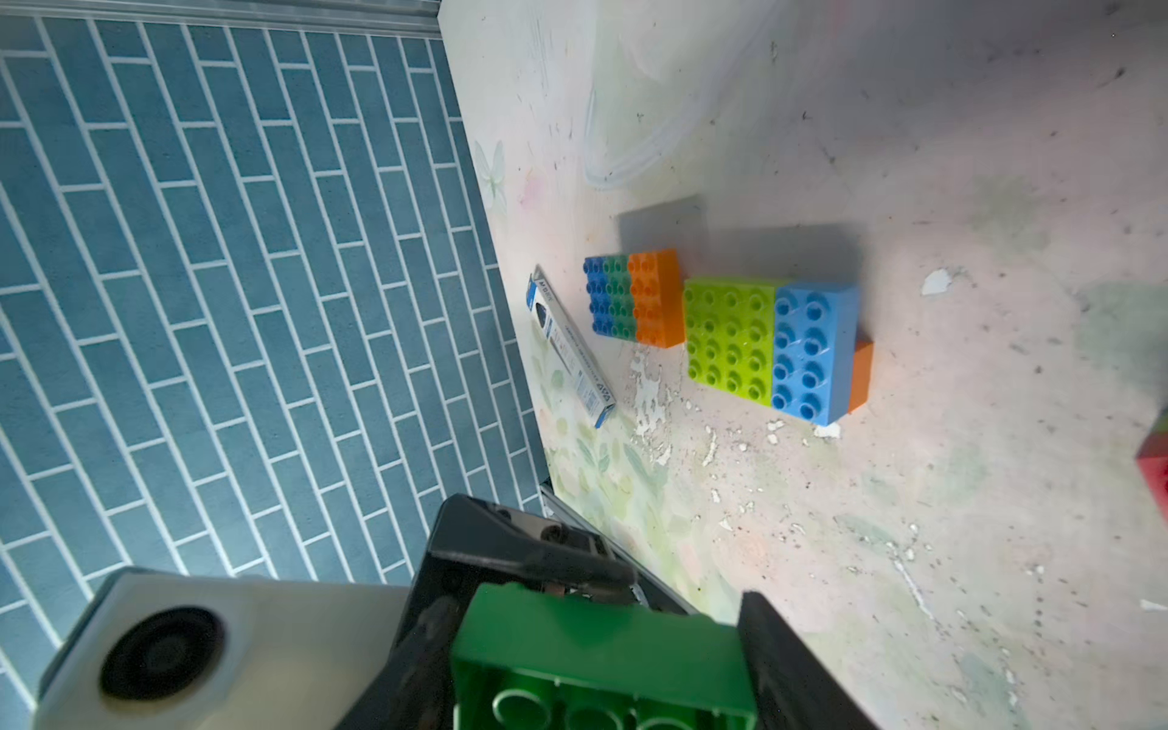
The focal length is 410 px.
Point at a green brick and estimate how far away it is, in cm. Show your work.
Pixel: (727, 305)
Edge pixels: (721, 389), (735, 279)
Span in the image = √((735 − 721)² + (389 − 279)²) = 111 px
Actual span ≈ 6.4 cm
Depth = focal length × actual span ÷ span in the image = 410 × 6.4 ÷ 111 = 23.6 cm
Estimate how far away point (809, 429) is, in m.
0.26
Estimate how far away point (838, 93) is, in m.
0.20
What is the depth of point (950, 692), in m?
0.23
